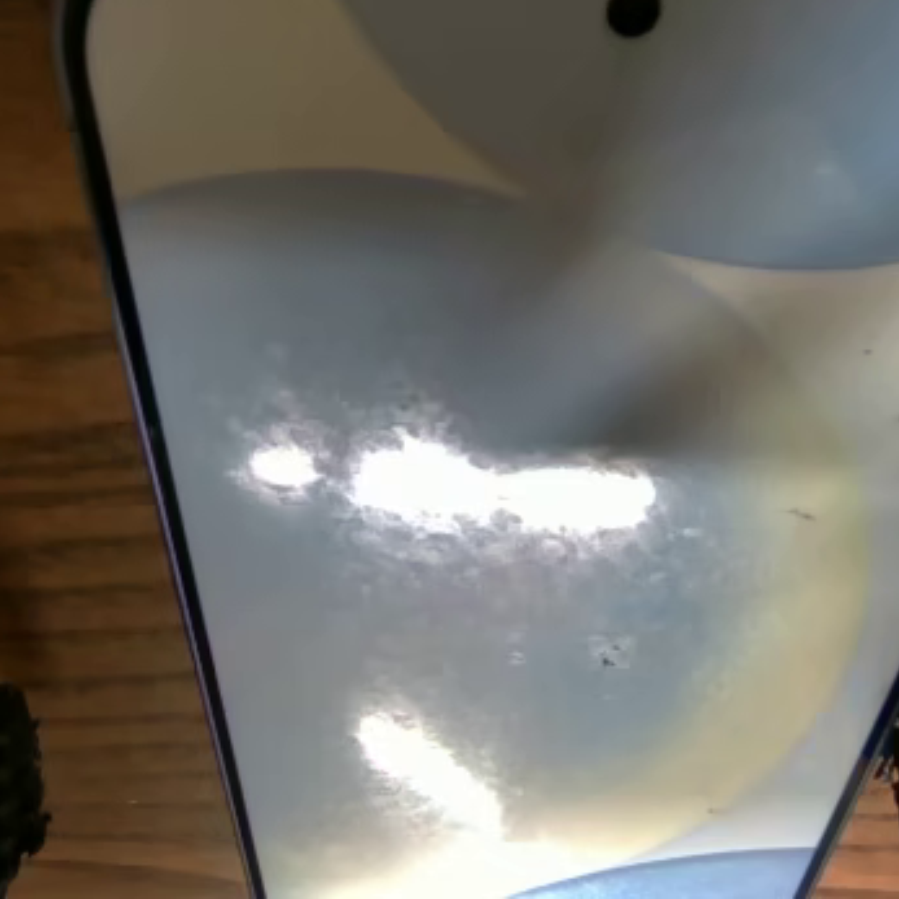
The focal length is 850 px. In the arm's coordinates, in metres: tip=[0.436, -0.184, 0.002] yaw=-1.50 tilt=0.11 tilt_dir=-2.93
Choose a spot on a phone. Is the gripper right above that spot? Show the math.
Phone: at (612, 250)
Where the gripper would land: (437, 731)
Offset right in the picture ~ 0.012 m
Offset up in the picture ~ 0.057 m
Picture right, in the arm's axes = (cos(yaw), sin(yaw)) = (cos(-1.50), sin(-1.50)) = (0.071, -0.997)
Picture up, in the arm's axes = (-sin(yaw), cos(yaw)) = (0.997, 0.071)
Move = offset right * picture right + offset up * picture up = 0.012 * (0.071, -0.997) + 0.057 * (0.997, 0.071) = (0.058, -0.008) m
Goal = tip + move = (0.436, -0.184) + (0.058, -0.008) = (0.494, -0.192) m
Distance to move = sqrt(0.058**2 + (-0.008)**2) = 0.059 m
Lined up (within 0.02 m)? 0.059 >= 0.02, so no
